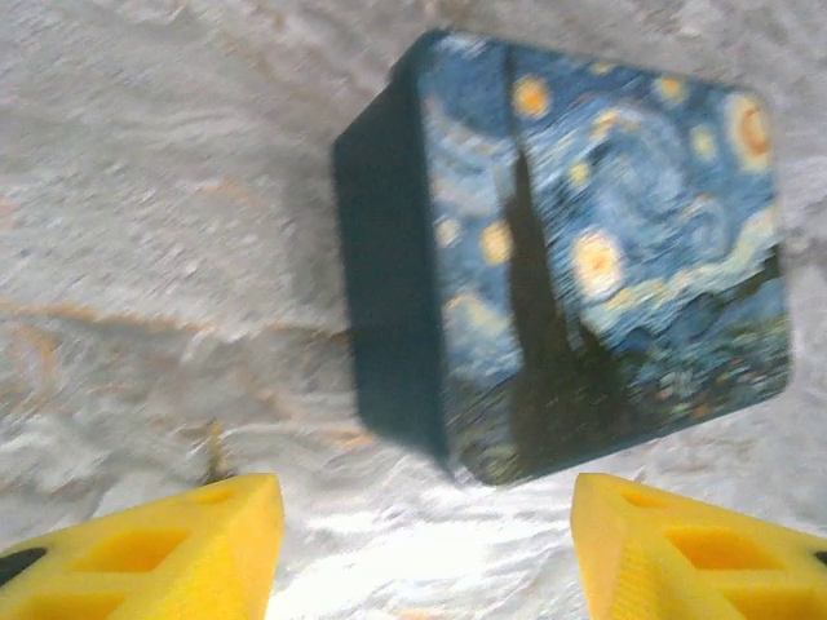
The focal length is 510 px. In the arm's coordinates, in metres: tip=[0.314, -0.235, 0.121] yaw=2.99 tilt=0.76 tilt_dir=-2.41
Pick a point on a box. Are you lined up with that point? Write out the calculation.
Box: at (607, 247)
Where the gripper would land if lowered vertically: (270, 431)
Error right in the picture ≈ 0.086 m
Error up in the picture ≈ 0.062 m
Picture right, in the arm's axes = (cos(yaw), sin(yaw)) = (cos(2.99), sin(2.99)) = (-0.989, 0.151)
Picture up, in the arm's axes = (-sin(yaw), cos(yaw)) = (-0.151, -0.989)
Move = error right × picture right + error up × picture up = 0.086 × (-0.989, 0.151) + 0.062 × (-0.151, -0.989) = (-0.094, -0.048) m
New position = tip + move = (0.314, -0.235) + (-0.094, -0.048) = (0.220, -0.283) m
Length of the move = √((-0.094)² + (-0.048)²) = 0.106 m
Lined up (within 0.02 m)? 0.106 ≥ 0.02, so no
